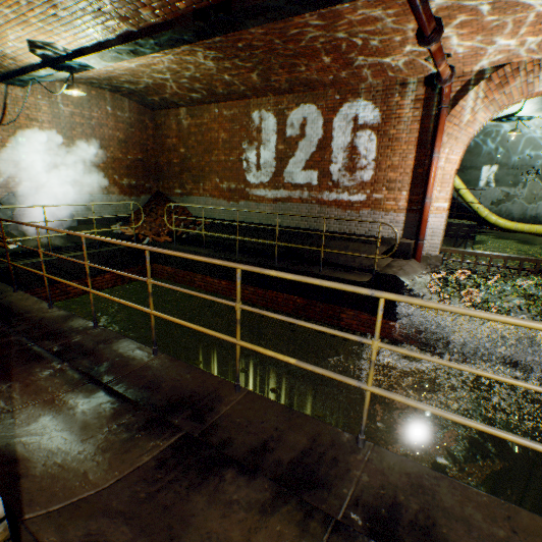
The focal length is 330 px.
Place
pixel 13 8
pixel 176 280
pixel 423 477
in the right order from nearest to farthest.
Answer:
pixel 423 477 < pixel 13 8 < pixel 176 280

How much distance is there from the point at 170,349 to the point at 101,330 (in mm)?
7500

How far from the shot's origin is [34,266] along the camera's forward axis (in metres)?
7.93

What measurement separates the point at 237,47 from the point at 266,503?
8.17 meters

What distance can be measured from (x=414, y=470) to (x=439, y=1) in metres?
6.51

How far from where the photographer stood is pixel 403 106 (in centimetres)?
823

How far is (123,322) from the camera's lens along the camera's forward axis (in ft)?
34.1

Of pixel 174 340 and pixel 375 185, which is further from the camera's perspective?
pixel 174 340

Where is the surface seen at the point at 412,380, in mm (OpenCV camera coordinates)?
(3097, 2427, 7117)

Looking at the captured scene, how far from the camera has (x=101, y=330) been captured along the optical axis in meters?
4.42

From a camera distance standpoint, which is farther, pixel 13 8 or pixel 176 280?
pixel 176 280

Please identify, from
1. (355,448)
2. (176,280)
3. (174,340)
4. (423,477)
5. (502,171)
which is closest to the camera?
(423,477)

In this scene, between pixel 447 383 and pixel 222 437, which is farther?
pixel 447 383

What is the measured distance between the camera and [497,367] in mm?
6377

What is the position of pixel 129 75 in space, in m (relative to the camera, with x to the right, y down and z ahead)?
(-3.99, -5.47, 9.41)

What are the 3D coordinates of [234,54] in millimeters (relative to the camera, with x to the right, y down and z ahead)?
(-833, -4897, 7667)

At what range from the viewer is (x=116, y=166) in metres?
11.8

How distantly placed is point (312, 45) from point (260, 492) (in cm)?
799

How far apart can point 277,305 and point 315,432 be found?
5939 mm

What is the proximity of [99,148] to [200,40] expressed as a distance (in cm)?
714

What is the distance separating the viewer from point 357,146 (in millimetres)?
8977

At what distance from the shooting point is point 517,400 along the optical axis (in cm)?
631

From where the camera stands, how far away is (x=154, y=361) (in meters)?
3.72
